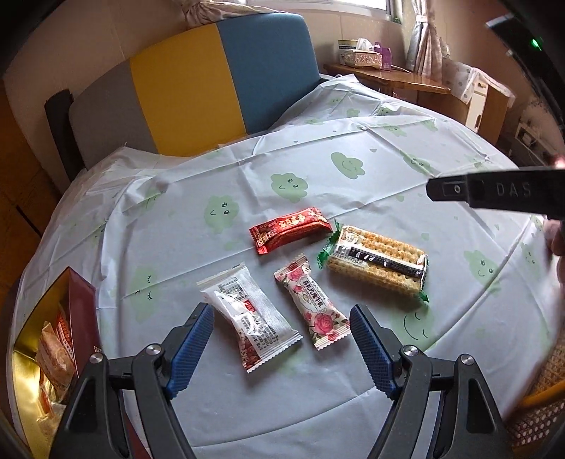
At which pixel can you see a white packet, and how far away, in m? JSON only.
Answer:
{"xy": [247, 318], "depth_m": 0.160}

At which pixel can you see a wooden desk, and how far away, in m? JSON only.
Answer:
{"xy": [388, 76], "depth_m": 0.641}

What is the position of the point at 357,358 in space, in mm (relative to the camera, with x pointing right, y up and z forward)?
(58, -85, 144)

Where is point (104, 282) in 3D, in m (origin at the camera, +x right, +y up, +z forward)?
(-0.231, -0.046, 0.212)

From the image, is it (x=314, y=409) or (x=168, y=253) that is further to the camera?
(x=168, y=253)

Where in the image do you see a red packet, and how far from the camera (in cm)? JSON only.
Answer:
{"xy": [291, 230], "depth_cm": 21.0}

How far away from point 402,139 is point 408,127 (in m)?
0.076

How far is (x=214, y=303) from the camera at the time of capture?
0.170 metres

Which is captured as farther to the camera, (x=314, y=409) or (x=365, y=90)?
(x=365, y=90)

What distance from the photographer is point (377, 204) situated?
0.237 m

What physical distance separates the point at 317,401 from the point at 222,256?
0.160m

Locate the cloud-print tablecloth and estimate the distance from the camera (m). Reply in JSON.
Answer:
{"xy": [318, 406], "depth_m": 0.125}

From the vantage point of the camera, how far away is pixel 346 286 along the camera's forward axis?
0.599ft

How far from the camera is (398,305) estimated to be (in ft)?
0.537

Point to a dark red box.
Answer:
(83, 311)

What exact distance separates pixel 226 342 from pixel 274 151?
286 mm

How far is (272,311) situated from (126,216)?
0.281 m

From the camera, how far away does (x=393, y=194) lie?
0.802 ft

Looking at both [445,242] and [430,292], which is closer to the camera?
[430,292]

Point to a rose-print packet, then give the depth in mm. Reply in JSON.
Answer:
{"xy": [314, 304], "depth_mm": 162}

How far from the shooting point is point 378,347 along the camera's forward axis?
2.84 inches

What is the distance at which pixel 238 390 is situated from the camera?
138 millimetres

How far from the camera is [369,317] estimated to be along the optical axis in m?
0.089
